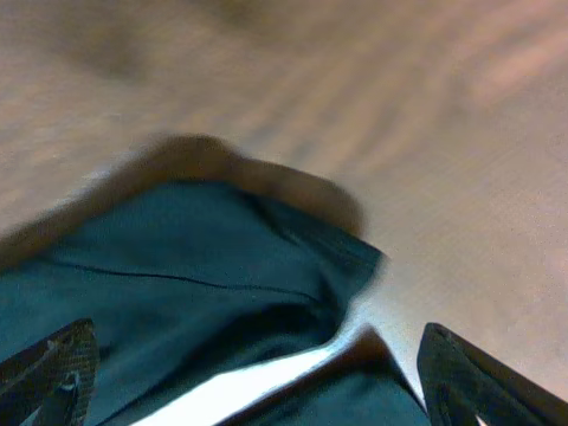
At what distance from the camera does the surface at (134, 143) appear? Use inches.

6.8 inches

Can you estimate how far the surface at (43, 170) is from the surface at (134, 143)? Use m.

0.044 metres

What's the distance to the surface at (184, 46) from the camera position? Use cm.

16.7 centimetres

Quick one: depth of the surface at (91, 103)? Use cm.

16.5 centimetres

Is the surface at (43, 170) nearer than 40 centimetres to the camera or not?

yes

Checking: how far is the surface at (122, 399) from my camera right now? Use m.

0.206 metres

